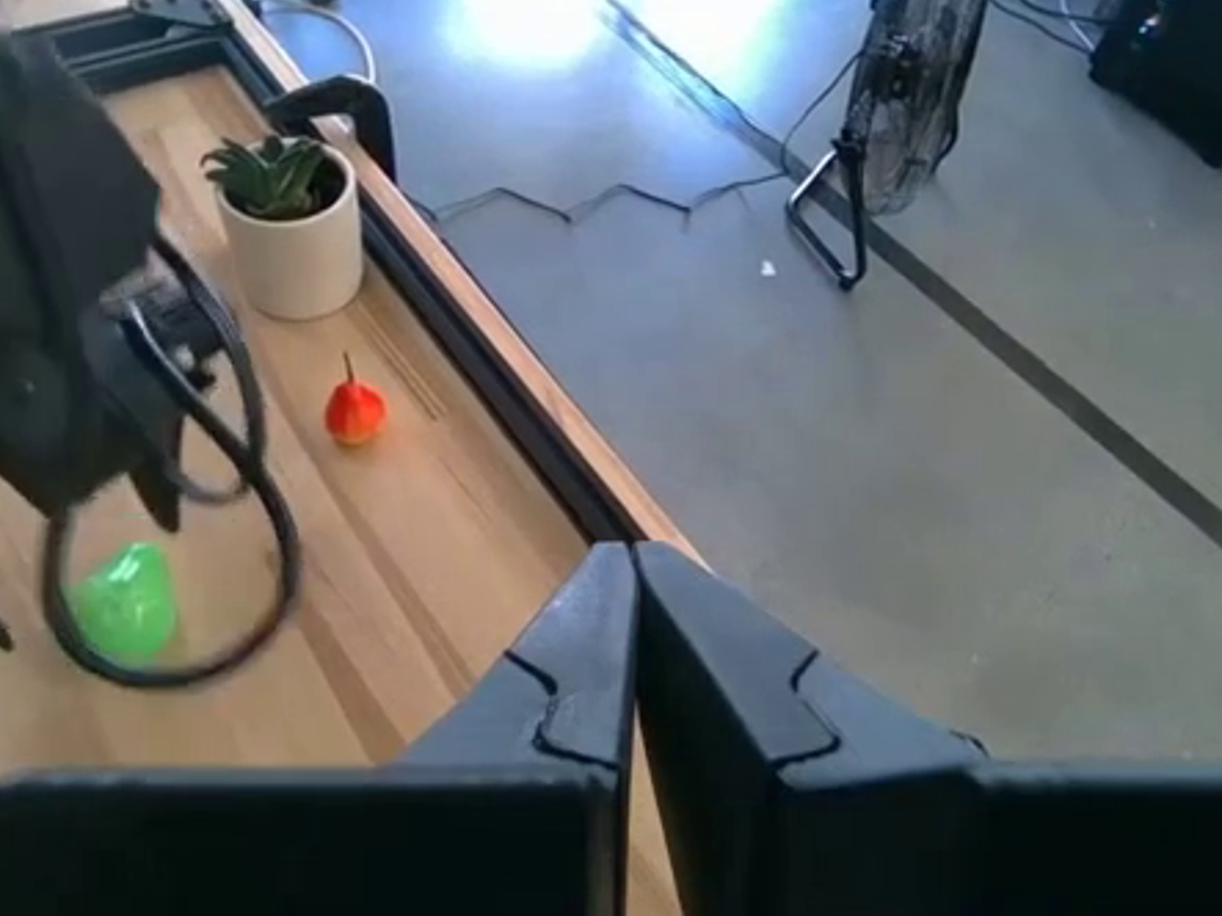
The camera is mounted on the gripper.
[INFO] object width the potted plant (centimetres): 7.1
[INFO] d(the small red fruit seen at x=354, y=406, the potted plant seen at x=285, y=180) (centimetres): 13.2
